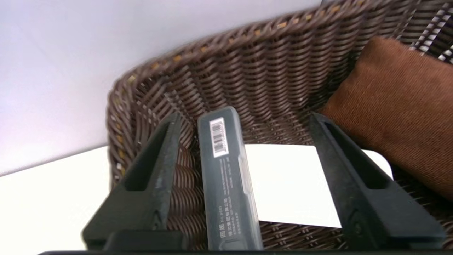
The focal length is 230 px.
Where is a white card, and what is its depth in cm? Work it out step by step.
Location: (290, 184)
Edges: (285, 144), (299, 224)
Apparent span = sqrt((299 - 285)^2 + (224 - 144)^2) = 81 px
Real span: about 5.9 cm
Depth = focal length * real span / apparent span = 230 * 5.9 / 81 = 16.8 cm
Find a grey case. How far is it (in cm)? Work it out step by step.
Location: (226, 184)
Edges: (203, 184), (250, 177)
Apparent span = sqrt((250 - 203)^2 + (184 - 177)^2) = 48 px
Real span: about 3.5 cm
Depth = focal length * real span / apparent span = 230 * 3.5 / 48 = 16.8 cm
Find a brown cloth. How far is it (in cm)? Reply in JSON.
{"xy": [396, 106], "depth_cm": 16.3}
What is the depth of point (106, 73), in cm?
17.6
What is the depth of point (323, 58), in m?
0.196
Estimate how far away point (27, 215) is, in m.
0.232
